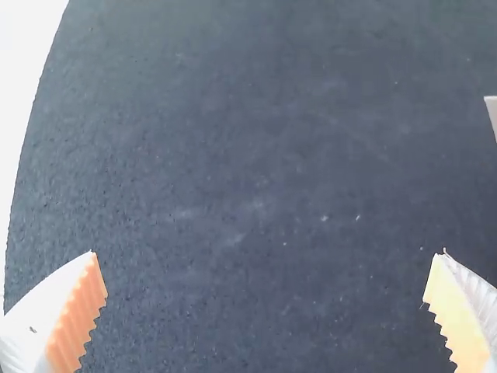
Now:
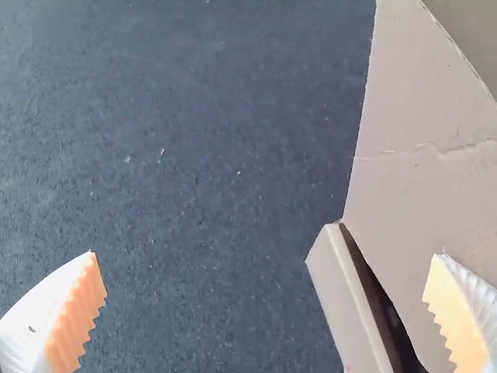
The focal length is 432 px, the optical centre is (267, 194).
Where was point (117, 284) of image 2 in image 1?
[300, 331]
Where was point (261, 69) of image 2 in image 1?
[443, 158]
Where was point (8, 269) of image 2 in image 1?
[175, 298]
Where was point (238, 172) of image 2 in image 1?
[421, 248]
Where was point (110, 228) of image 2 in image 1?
[300, 280]
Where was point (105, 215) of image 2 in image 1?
[296, 266]
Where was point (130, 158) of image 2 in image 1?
[326, 217]
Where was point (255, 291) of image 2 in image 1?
[421, 351]
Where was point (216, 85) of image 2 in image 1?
[406, 165]
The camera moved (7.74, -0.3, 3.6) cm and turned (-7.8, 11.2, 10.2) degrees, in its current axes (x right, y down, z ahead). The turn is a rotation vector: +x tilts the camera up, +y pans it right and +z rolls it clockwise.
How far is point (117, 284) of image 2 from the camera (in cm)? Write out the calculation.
Same point in image 1: (300, 331)
Lens distortion: too large to triangulate
Depth by eye ≈ 26.2 cm
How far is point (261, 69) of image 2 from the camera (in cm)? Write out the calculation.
Same point in image 1: (443, 158)
Lens distortion: too large to triangulate
Depth by eye ≈ 32.3 cm
